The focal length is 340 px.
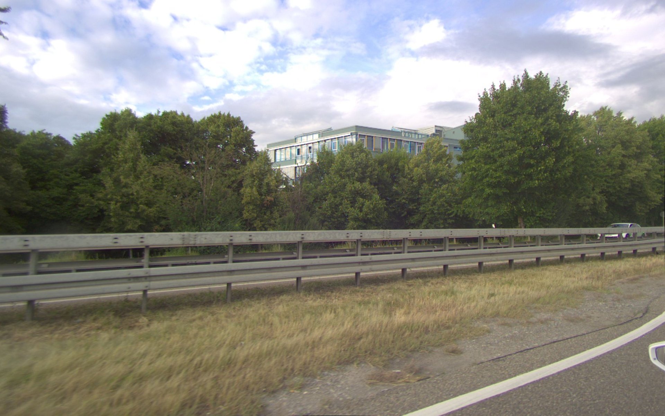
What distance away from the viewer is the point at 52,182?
2554 centimetres

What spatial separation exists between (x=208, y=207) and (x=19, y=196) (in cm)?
1400

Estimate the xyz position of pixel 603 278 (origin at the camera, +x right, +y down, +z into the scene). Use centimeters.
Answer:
(640, 157, 813)

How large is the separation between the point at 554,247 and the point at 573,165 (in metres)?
22.0

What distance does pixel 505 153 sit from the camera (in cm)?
2608

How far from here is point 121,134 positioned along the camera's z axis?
27698mm

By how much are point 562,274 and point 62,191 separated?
3076cm

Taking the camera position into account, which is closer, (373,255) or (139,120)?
(373,255)

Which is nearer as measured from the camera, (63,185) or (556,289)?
(556,289)

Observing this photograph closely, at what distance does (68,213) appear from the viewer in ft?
80.6

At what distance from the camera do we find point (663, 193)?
1600 inches

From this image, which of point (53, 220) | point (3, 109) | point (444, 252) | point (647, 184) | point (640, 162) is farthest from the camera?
point (647, 184)

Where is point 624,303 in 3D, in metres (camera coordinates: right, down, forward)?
(5.07, 1.57, 5.96)

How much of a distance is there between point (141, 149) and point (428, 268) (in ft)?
90.6

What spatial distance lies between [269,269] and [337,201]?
27.4 metres

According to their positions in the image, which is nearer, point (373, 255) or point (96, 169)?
point (373, 255)

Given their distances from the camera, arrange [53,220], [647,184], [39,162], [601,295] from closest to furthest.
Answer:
[601,295] → [53,220] → [39,162] → [647,184]

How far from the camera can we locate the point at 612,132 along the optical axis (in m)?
35.0

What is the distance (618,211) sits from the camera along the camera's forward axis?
3889cm

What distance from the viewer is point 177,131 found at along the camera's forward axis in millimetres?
31225

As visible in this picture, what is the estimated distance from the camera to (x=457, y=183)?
3593 centimetres

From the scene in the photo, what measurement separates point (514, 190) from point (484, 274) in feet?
74.9

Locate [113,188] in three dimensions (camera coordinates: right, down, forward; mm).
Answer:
(-16074, -1545, 24705)
